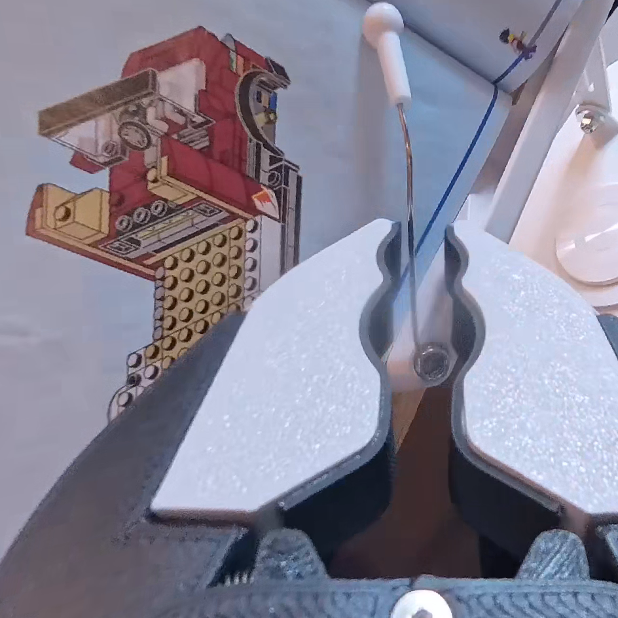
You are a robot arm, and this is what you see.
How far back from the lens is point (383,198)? Depth: 14.1 cm.
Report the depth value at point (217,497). Around 7.1 cm.
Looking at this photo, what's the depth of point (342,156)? I'd say 13.8 cm.
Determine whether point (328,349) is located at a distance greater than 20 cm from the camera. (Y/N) N.
